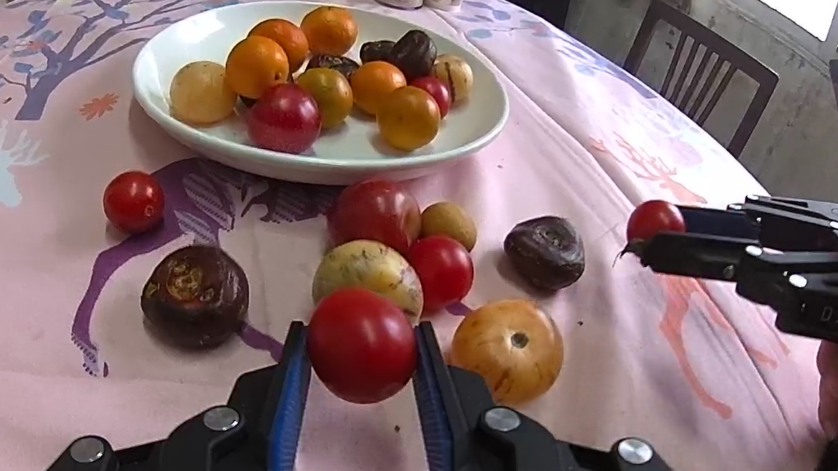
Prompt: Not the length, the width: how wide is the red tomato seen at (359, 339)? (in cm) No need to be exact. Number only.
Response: 3

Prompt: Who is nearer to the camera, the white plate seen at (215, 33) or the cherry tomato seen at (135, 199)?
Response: cherry tomato

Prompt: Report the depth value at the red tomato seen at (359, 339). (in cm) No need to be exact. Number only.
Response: 10

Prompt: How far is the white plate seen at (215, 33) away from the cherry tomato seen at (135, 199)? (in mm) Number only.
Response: 205

